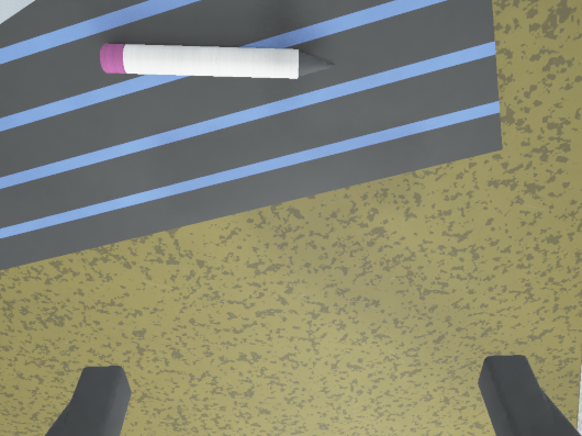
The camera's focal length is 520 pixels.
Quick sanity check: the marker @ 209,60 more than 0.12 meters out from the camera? Yes
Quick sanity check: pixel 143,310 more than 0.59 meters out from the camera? No
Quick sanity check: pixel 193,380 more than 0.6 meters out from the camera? No
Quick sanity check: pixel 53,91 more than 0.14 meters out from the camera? Yes
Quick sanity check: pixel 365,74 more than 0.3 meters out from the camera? No
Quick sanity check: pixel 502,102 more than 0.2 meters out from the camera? Yes
